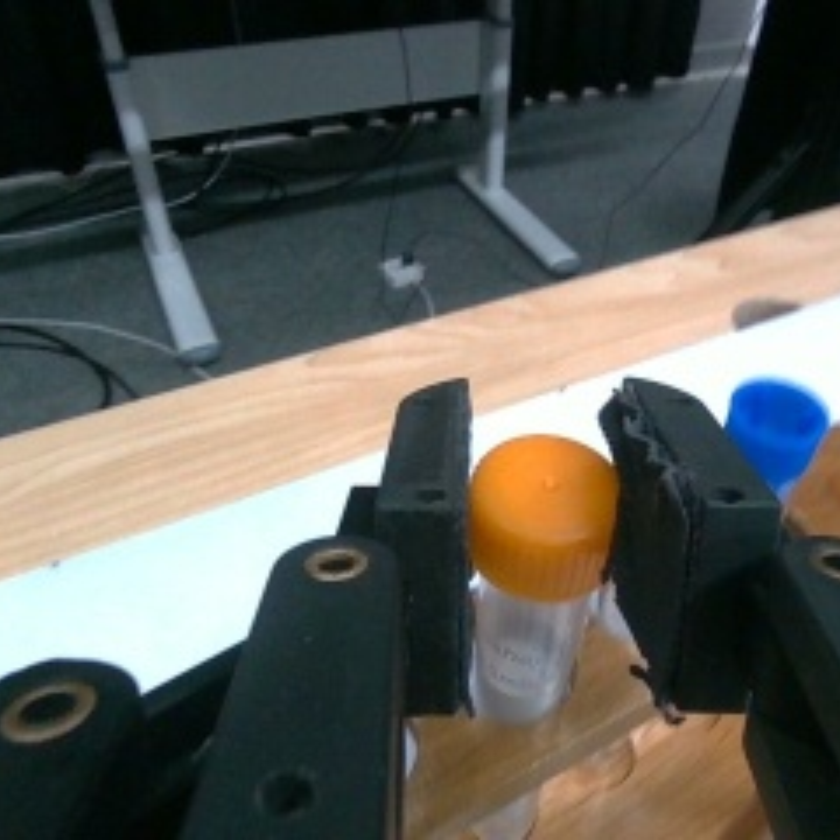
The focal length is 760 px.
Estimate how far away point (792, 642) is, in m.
0.066
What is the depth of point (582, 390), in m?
0.324
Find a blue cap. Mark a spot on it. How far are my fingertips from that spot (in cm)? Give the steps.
Where the fingertips would meet: at (537, 471), depth: about 11.4 cm
Blue cap: at (778, 414), depth: about 13.0 cm
Forward = object depth - fingertip depth = 13.0 - 11.4 = 1.6 cm
Right of the fingertips: about 4.3 cm
Down from the fingertips: about -0.9 cm
Straight-line distance = sqrt(forward^2 + right^2 + down^2) = sqrt(1.6^2 + 4.3^2 + (-0.9)^2) = 4.7 cm
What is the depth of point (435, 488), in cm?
8.0
